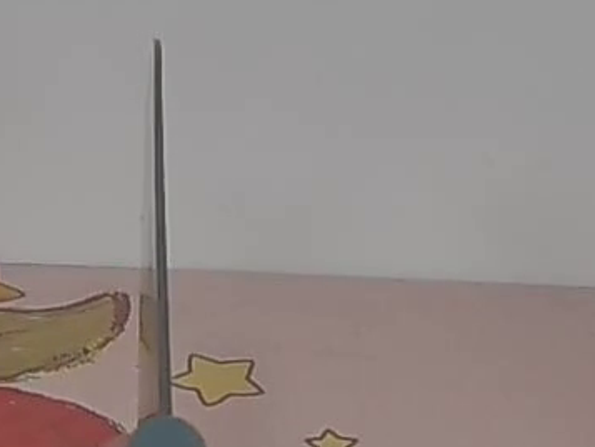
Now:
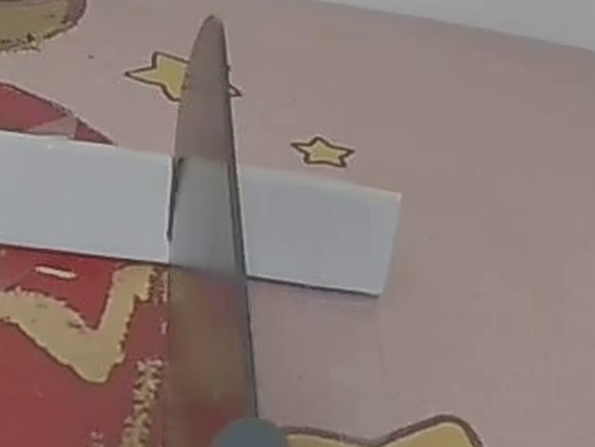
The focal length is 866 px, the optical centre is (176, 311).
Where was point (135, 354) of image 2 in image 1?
out of view
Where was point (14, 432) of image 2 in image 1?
out of view
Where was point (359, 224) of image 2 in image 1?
out of view
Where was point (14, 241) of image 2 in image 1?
out of view
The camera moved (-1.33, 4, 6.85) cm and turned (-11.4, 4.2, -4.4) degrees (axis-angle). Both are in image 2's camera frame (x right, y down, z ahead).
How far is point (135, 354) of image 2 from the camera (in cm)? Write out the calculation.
Match in image 1: out of view, so can't triangulate
Depth ≈ 19.4 cm
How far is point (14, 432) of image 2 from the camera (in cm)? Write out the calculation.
Match in image 1: out of view, so can't triangulate
Depth ≈ 17.2 cm
